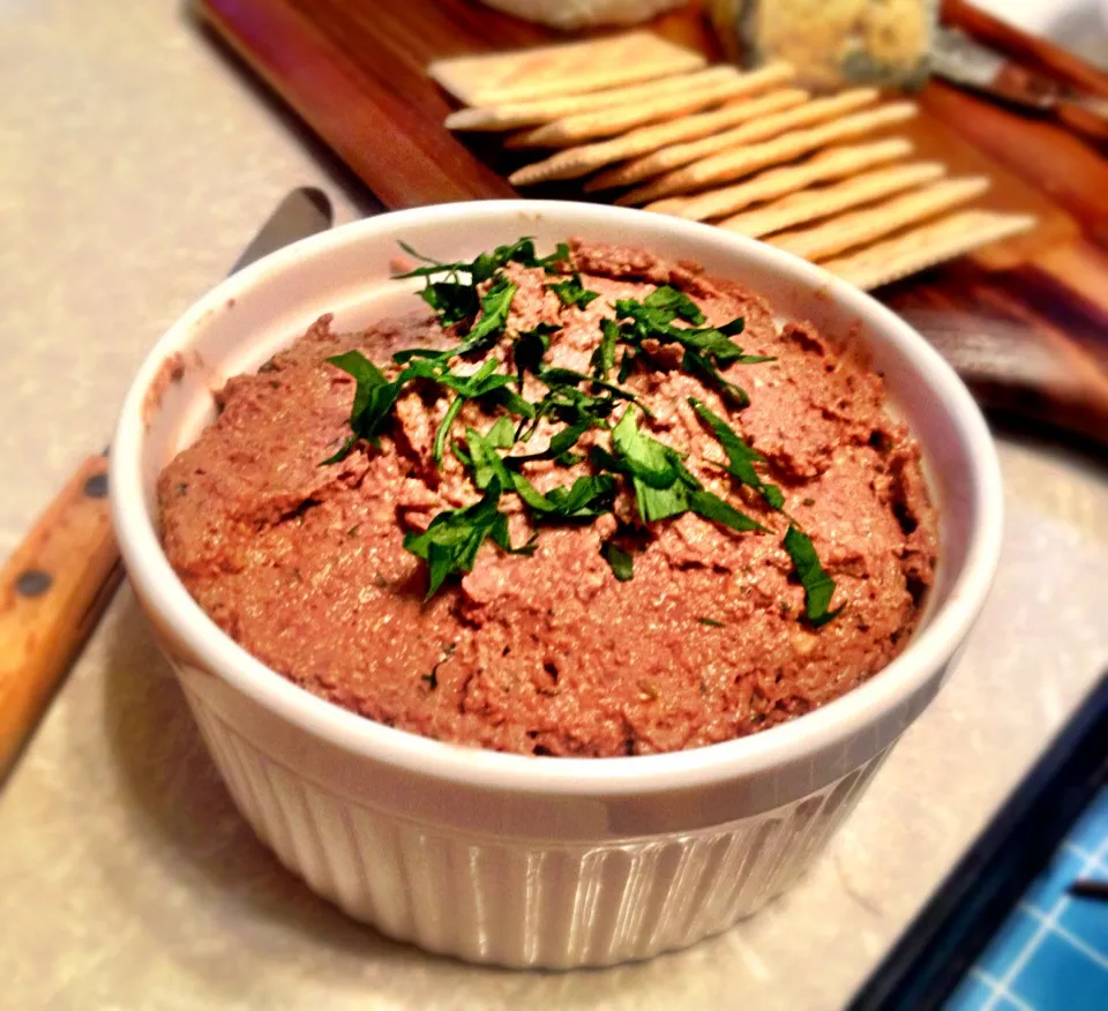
Please, the length of the cracker at (768, 152)?
Options: 94 mm | 54 mm
=> 54 mm
Where along the depth axis is the cracker at (768, 152), counting from the camera?
Options: 459 mm | 769 mm | 164 mm | 274 mm
=> 274 mm
depth of the square cracker at (563, 68)
Options: 157 mm | 315 mm
=> 315 mm
How far off is the stack of cracker at (728, 151) from whoever took this picture?
Options: 276 mm | 135 mm | 1160 mm | 566 mm
=> 276 mm
